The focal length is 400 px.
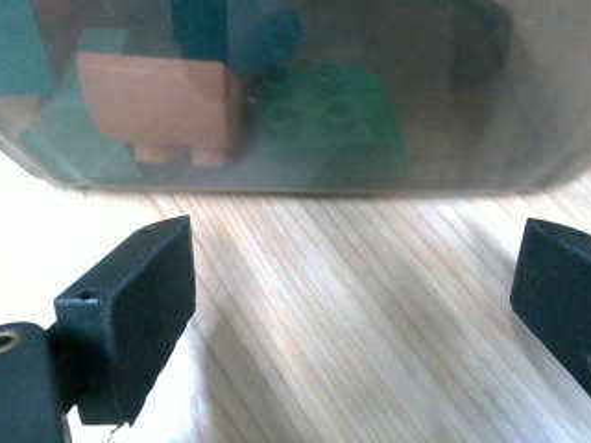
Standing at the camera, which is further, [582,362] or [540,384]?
[540,384]

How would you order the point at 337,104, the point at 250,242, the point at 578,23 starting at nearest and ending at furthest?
the point at 578,23 → the point at 337,104 → the point at 250,242

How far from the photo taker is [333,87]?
86 millimetres

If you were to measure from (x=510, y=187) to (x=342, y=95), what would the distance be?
0.073m

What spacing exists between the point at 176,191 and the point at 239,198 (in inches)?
0.78

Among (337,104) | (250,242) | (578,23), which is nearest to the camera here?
(578,23)

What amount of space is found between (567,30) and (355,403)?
0.094 m

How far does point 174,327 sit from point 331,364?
0.045 meters

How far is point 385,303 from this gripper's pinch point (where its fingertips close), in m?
0.021

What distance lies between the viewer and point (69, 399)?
0.062 m

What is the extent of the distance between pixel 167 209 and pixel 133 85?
0.048m

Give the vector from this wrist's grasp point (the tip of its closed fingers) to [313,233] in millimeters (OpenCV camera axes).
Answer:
(-8, -3, 13)

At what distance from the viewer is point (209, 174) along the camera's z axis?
11.9 centimetres

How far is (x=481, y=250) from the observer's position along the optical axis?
4.83 inches

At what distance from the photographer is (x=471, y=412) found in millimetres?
99

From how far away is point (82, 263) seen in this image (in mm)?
117

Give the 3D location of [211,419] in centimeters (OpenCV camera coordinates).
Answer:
(-2.1, 4.9, 10.0)

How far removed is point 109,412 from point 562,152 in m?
0.123

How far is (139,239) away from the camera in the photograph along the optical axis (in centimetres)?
8.0

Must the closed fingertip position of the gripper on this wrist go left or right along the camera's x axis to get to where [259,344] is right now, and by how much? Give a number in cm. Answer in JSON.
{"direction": "left", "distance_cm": 2.3}

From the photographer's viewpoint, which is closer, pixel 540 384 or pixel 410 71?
pixel 410 71

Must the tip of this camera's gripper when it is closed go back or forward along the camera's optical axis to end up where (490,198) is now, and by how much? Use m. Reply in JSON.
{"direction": "forward", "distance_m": 0.021}

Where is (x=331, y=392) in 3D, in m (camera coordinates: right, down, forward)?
(0.009, 0.044, 0.102)

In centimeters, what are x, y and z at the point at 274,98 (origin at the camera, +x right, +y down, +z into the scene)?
(-0.5, -2.7, 9.0)

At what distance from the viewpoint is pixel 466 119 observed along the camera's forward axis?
3.76 inches

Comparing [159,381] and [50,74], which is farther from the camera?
[159,381]

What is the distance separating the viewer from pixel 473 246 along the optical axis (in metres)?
0.124
